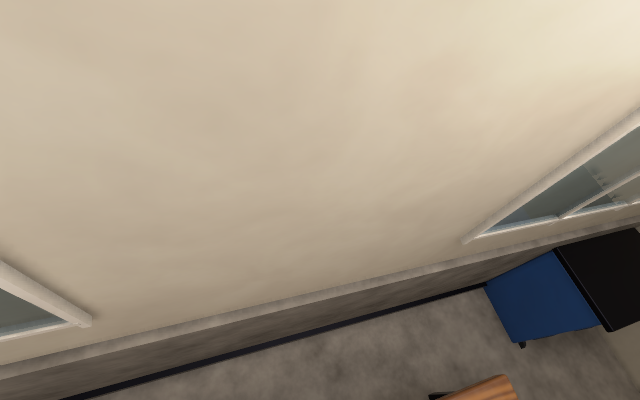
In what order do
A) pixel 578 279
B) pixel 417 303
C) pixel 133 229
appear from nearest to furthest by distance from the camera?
1. pixel 133 229
2. pixel 578 279
3. pixel 417 303

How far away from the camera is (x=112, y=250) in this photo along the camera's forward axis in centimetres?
70.3

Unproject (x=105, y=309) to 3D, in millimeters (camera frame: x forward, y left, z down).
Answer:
(997, 670, 342)

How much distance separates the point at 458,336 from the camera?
2.740 m

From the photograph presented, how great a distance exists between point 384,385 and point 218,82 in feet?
8.530

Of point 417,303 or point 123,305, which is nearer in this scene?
point 123,305

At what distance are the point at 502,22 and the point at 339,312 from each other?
190.9cm

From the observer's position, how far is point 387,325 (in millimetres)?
2653

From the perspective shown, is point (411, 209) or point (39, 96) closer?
point (39, 96)

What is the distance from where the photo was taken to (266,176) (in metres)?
0.628

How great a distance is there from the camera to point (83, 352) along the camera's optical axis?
4.129 ft

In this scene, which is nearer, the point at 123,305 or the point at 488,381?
the point at 123,305

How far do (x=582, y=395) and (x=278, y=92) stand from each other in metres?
3.687

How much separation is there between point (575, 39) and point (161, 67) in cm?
65.1

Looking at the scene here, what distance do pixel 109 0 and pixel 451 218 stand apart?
3.815 feet

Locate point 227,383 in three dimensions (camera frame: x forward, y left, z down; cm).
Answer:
(219.4, 63.6, 126.2)

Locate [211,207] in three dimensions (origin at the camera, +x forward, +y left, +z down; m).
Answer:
(0.668, 0.227, 0.016)

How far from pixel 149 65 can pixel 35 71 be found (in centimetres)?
11.2

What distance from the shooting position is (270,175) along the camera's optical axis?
62.9 cm

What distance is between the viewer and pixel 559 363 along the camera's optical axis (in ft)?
9.237

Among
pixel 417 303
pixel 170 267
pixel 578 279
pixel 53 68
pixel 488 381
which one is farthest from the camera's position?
pixel 417 303

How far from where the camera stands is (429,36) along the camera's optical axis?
0.448 metres

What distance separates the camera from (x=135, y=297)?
98.2cm
